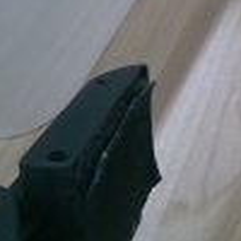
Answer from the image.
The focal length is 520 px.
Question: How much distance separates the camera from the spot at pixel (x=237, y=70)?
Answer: 17.6 centimeters

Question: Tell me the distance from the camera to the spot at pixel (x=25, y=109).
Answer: 18.9 centimeters

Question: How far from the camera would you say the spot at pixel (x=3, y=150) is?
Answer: 18.7 centimeters

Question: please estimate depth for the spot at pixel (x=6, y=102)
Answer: 19.1 centimeters

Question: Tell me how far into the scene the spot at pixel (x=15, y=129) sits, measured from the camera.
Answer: 18.8 centimeters

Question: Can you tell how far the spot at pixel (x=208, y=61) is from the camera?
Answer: 17.9 centimeters

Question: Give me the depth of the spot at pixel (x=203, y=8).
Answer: 18.4 centimeters

